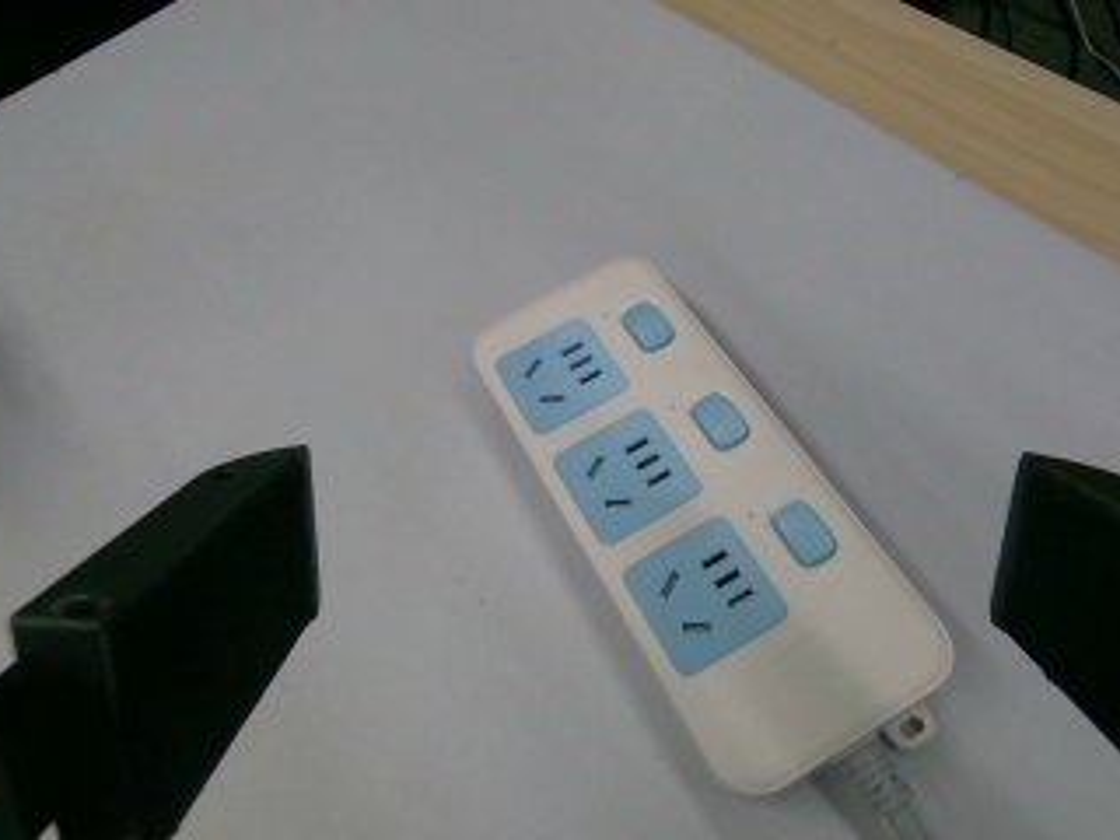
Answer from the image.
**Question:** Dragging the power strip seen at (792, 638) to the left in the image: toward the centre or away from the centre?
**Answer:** Toward the centre

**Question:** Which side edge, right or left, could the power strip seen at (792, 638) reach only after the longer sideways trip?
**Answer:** Left

